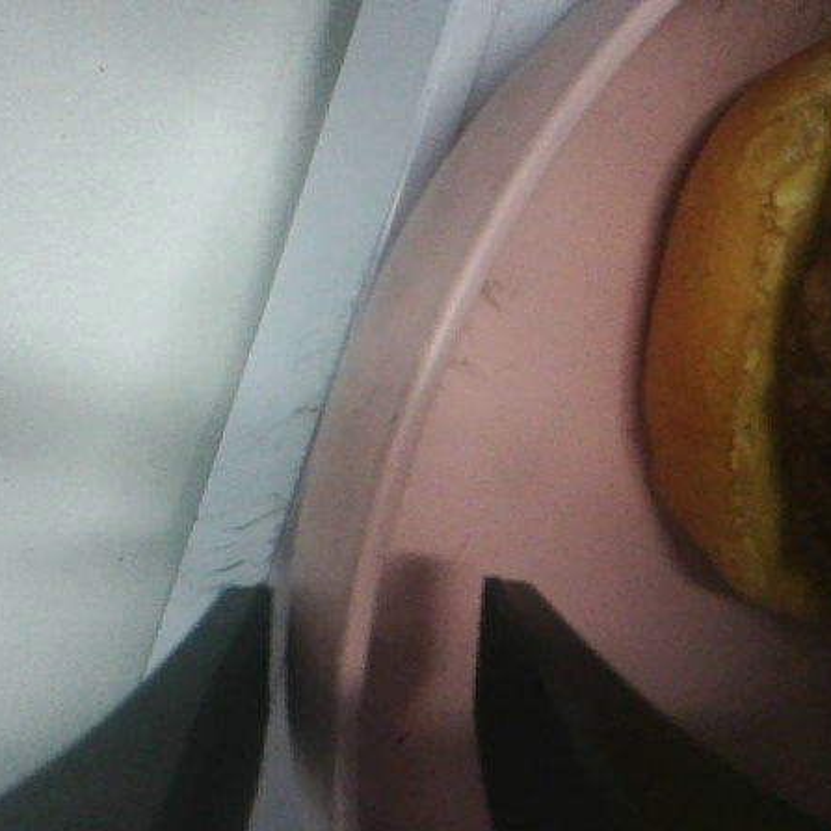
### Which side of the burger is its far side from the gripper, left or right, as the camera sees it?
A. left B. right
B

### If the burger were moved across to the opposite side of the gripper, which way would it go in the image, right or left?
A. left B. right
A

